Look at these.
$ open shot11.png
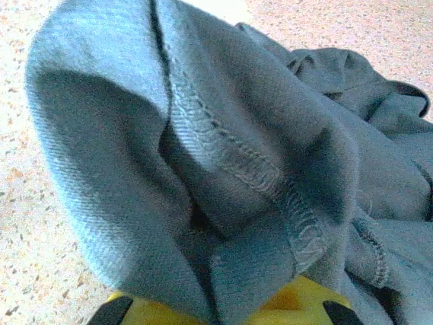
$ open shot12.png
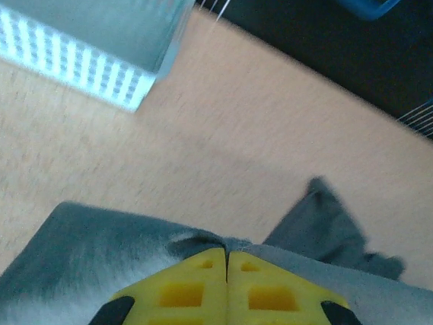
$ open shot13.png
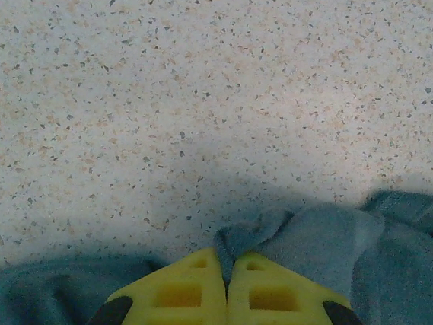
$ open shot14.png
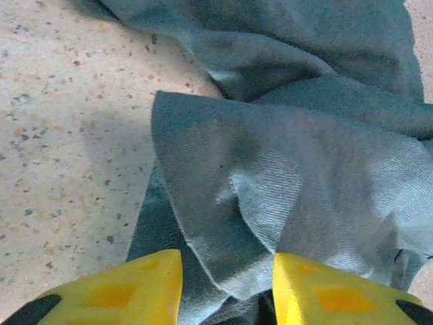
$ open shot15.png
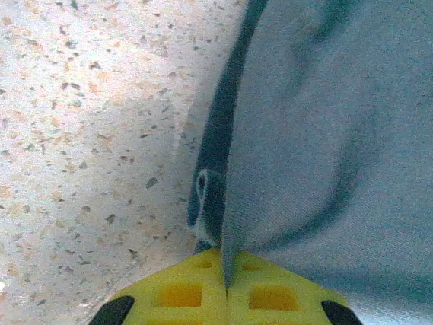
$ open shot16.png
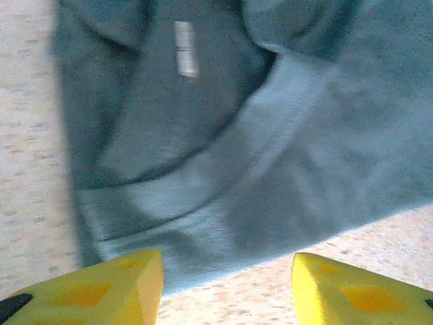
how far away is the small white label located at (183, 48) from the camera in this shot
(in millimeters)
157 millimeters
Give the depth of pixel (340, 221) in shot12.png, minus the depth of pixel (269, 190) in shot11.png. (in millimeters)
374 millimeters
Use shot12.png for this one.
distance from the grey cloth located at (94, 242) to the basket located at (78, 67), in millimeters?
255 millimeters
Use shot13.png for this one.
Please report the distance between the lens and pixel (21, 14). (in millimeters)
176 millimeters
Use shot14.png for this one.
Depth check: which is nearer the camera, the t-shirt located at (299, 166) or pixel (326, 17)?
the t-shirt located at (299, 166)
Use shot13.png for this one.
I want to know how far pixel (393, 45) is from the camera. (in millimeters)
194 millimeters
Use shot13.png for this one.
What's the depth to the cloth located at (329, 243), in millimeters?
149 millimeters
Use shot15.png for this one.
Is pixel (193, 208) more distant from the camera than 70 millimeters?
yes
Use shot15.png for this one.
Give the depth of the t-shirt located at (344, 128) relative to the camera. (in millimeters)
119 millimeters
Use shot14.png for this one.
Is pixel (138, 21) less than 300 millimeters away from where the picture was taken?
yes
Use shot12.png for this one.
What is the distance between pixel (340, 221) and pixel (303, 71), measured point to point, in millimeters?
313 millimeters
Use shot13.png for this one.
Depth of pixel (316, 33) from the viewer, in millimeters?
190 millimeters
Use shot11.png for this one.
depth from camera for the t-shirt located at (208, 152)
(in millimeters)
68 millimeters
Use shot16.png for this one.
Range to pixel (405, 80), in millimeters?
229 millimeters
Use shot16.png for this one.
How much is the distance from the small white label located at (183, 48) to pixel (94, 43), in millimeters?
48 millimeters
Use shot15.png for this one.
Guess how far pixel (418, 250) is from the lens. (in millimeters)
129 millimeters
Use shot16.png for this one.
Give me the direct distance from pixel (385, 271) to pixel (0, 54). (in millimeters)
309 millimeters
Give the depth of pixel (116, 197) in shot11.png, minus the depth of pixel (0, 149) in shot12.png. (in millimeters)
-233 millimeters
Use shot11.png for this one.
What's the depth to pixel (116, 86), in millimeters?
64 millimeters
